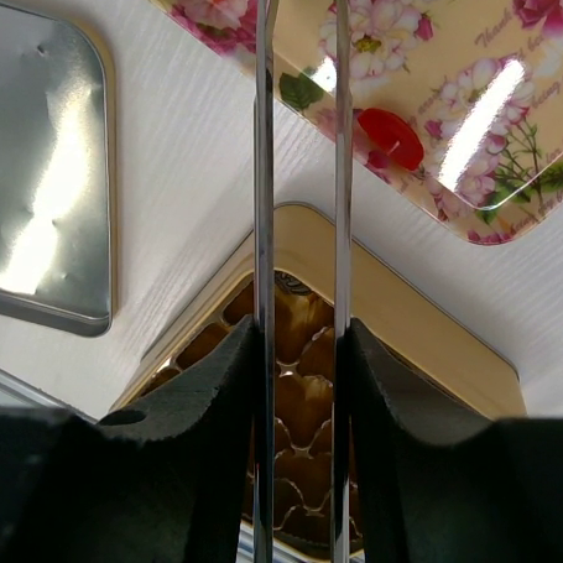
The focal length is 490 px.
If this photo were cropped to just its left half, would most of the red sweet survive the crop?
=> no
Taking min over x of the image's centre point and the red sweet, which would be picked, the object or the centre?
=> the centre
